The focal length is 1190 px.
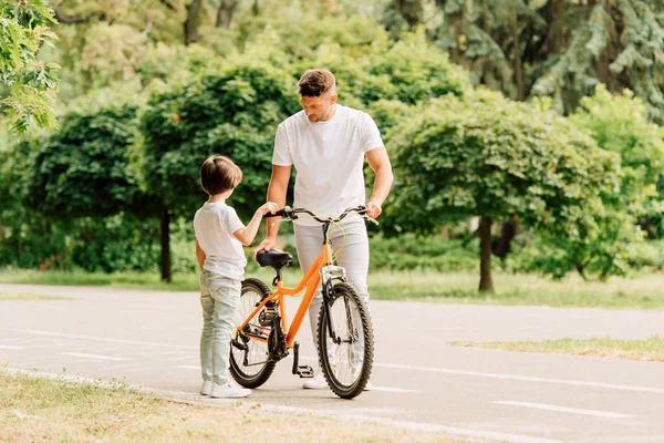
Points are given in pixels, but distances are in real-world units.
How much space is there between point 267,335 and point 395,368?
179cm

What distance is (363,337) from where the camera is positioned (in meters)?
7.33

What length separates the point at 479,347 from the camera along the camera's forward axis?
11.5 metres

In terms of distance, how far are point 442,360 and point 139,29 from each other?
31742mm

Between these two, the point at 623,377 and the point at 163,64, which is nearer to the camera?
the point at 623,377

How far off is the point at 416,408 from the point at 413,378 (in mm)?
1608

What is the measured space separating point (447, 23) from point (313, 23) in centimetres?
530

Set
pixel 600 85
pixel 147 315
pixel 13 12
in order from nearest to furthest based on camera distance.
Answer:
pixel 13 12 < pixel 147 315 < pixel 600 85

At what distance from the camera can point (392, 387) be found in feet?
27.2

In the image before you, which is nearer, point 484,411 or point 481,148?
point 484,411

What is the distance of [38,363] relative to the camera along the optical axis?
33.7ft

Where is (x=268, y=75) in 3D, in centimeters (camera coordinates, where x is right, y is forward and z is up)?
(-141, 2638, 323)

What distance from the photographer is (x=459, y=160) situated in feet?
72.2

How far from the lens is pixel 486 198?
71.6 feet

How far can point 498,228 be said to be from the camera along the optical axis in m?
40.8

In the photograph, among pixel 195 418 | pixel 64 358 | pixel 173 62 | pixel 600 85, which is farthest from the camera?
pixel 173 62

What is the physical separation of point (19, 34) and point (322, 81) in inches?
81.5

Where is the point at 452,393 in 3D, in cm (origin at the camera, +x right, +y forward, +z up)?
(80, 795, -115)

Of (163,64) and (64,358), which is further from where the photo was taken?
(163,64)

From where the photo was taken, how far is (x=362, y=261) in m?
7.93

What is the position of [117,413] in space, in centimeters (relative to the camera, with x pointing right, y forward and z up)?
(-122, 676, -109)

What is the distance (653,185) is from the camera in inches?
1086

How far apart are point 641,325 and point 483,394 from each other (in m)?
7.25
